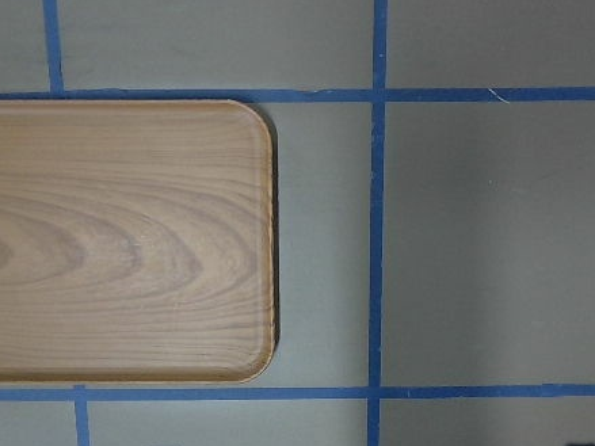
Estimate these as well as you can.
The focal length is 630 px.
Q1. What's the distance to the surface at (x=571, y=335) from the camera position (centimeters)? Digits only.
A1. 50.3

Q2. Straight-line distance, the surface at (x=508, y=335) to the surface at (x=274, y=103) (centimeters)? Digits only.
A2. 26.5

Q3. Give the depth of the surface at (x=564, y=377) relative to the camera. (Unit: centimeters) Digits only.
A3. 50.9

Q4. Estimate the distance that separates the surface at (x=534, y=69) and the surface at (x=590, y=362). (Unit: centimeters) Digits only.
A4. 24.2

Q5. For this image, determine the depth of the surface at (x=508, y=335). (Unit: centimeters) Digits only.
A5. 50.5

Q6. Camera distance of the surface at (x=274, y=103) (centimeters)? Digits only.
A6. 47.9

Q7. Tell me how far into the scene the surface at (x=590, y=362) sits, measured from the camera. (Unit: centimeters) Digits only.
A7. 50.7

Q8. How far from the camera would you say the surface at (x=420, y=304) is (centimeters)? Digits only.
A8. 50.2

